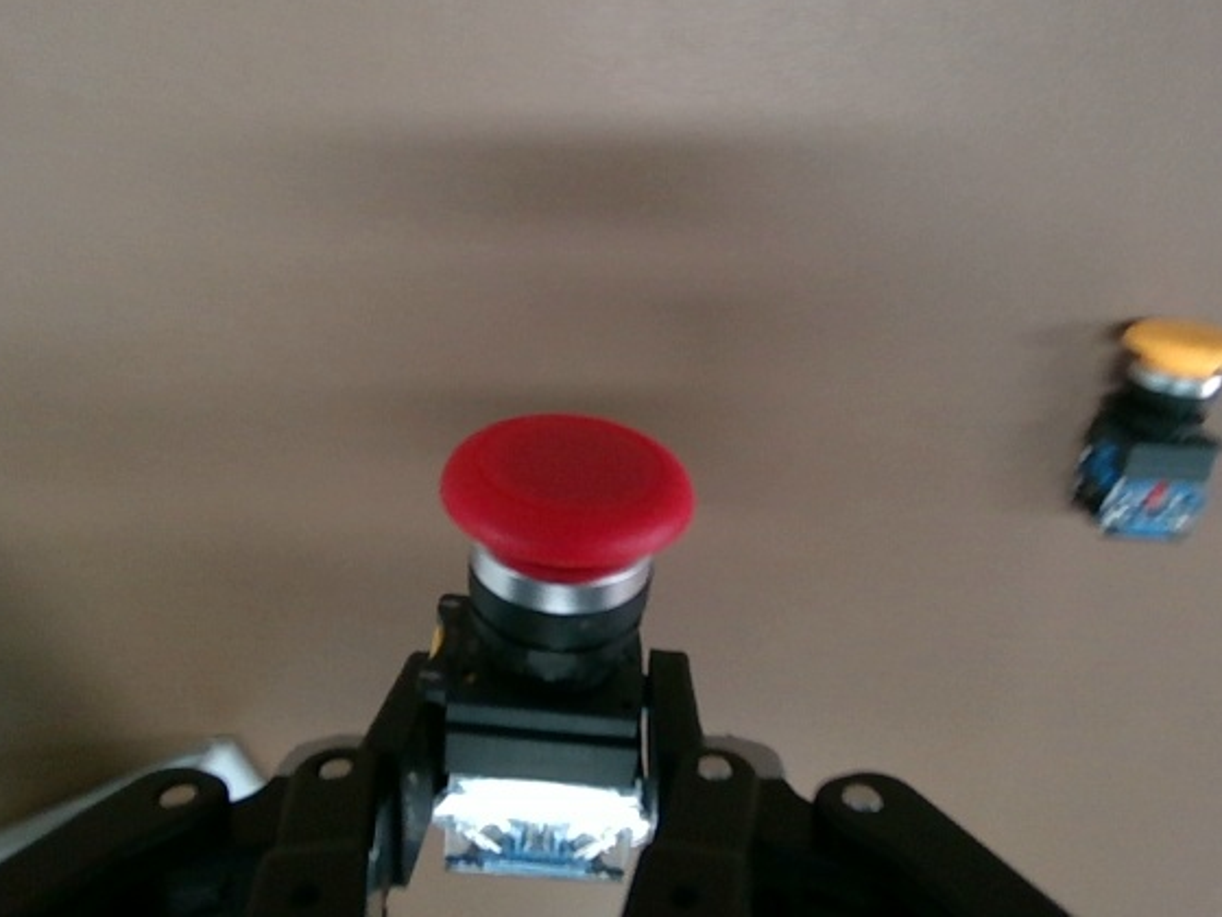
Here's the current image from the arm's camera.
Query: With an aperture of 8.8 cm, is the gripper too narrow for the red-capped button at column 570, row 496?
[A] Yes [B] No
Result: [B] No
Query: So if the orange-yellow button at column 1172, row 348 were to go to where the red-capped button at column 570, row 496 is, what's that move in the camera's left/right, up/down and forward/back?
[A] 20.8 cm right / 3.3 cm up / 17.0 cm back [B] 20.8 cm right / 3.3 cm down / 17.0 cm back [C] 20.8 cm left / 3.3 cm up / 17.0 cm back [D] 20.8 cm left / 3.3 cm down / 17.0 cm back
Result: [D] 20.8 cm left / 3.3 cm down / 17.0 cm back
